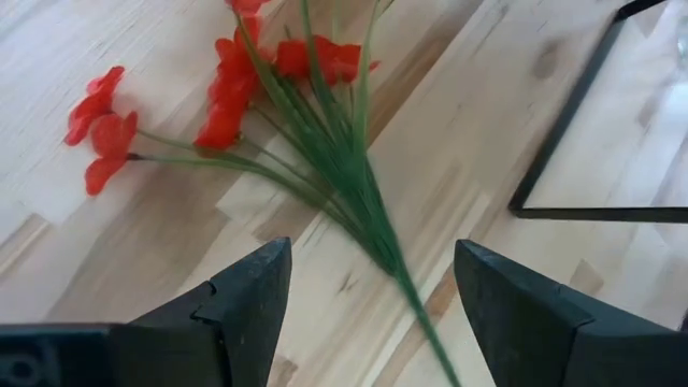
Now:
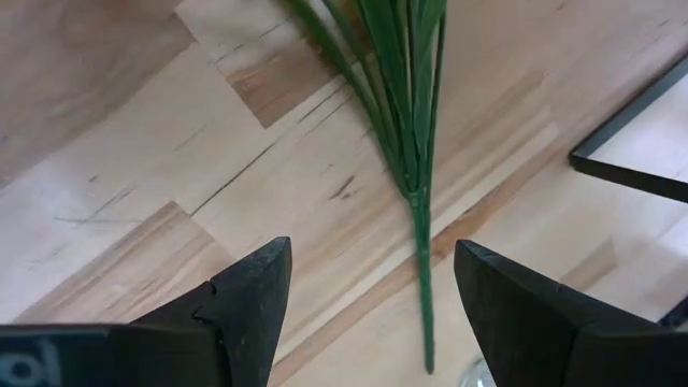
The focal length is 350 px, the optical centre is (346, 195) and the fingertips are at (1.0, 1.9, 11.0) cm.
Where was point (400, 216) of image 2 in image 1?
[394, 292]
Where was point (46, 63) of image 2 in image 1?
[151, 260]
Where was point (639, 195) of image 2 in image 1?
[586, 224]
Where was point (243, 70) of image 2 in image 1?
[261, 226]
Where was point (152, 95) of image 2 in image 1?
[210, 257]
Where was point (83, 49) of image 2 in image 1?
[168, 245]
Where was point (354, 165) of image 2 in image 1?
[348, 264]
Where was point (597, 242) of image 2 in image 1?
[572, 267]
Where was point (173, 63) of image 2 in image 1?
[220, 235]
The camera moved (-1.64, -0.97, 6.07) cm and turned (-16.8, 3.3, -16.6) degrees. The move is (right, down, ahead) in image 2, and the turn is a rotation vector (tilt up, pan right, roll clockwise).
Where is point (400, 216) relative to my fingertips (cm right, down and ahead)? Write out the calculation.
Same point in image 1: (394, 292)
Lens distortion: small
With the camera's turn undone = (394, 292) rotated by (16.8, -3.3, 16.6) degrees = (358, 194)
Shift in x = 358 - 400 = -42 px
Pixels from centre = 358 - 346 = 12 px
Depth = (focal length × move right - pixels from centre × move ahead) / shift = (350 × (-1.64) - 12 × 6.07) / (-42) = (-574 - 72.84) / (-42) = -646.84 / (-42) = 15.4 cm
Right of the camera = (x - centre x) × depth / focal length = (400 - 346) × 15.4 / 350 = 2.4 cm
Down from the camera = (y - centre y) × depth / focal length = (216 - 195) × 15.4 / 350 = 0.9 cm
Offset = (right, down, depth) - fingertips = (2.4, 0.9, 15.4) - (1.0, 1.9, 11.0) = (1.4, -1.0, 4.4) cm
Between the fingers? no
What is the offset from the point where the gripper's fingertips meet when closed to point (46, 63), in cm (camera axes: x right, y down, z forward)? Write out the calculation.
Same point in image 1: (151, 260)
Lens distortion: small
With the camera's turn undone = (151, 260) rotated by (16.8, -3.3, 16.6) degrees = (125, 94)
Shift in x = 125 - 46 = 79 px
Pixels from centre = 125 - 346 = -221 px
Depth = (focal length × move right - pixels from centre × move ahead) / shift = (350 × (-1.64) - (-221) × 6.07) / 79 = (-574 - (-1341.47)) / 79 = 767.47 / 79 = 9.7 cm
Right of the camera = (x - centre x) × depth / focal length = (46 - 346) × 9.7 / 350 = -8.3 cm
Down from the camera = (y - centre y) × depth / focal length = (63 - 195) × 9.7 / 350 = -3.7 cm
Offset = (right, down, depth) - fingertips = (-8.3, -3.7, 9.7) - (1.0, 1.9, 11.0) = (-9.3, -5.6, -1.3) cm
Between the fingers? no
